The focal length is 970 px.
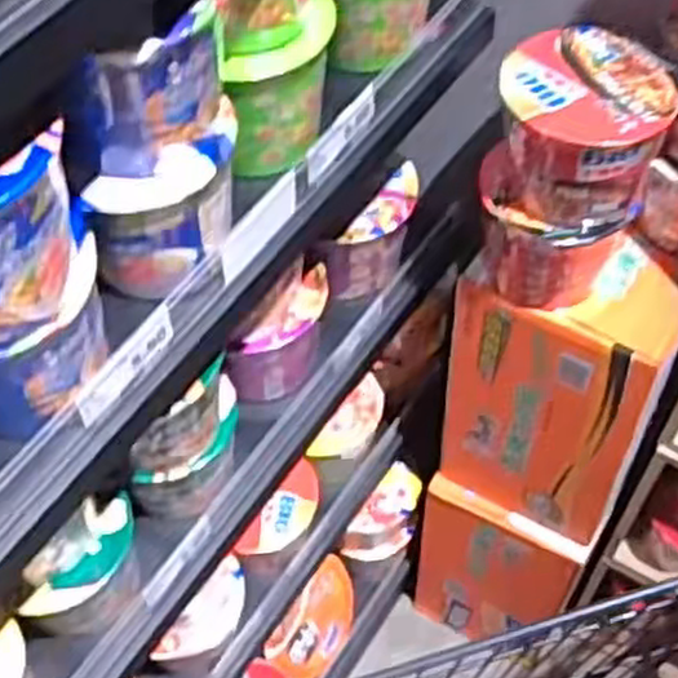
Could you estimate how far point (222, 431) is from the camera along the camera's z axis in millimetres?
853

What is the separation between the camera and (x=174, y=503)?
88.1 centimetres

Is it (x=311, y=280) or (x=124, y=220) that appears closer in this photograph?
(x=124, y=220)

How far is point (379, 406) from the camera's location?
1223mm

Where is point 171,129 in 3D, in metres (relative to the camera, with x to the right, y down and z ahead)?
(-0.098, -0.122, 0.611)

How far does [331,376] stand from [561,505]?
0.352 meters

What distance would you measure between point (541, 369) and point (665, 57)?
12.55 inches

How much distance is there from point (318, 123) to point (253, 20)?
11.3cm

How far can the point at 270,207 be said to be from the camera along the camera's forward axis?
0.746m

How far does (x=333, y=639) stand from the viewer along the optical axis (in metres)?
1.415

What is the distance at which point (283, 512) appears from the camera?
3.716ft

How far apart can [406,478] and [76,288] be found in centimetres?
81.5

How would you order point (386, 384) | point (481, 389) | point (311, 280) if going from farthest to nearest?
point (386, 384)
point (481, 389)
point (311, 280)

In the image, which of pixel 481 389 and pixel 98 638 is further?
pixel 481 389

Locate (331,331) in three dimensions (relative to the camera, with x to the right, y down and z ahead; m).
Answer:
(-0.007, -0.005, 1.006)

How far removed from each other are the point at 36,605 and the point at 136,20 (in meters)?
0.459

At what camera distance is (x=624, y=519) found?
1285mm

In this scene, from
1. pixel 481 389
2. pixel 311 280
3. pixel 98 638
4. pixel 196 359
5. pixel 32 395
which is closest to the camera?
pixel 32 395

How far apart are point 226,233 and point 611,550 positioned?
0.841 metres

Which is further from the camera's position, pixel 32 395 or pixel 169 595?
pixel 169 595

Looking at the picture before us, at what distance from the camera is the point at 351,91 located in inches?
31.17

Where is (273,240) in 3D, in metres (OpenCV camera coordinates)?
(-0.049, -0.072, 0.764)

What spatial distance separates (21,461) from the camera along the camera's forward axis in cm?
61.5
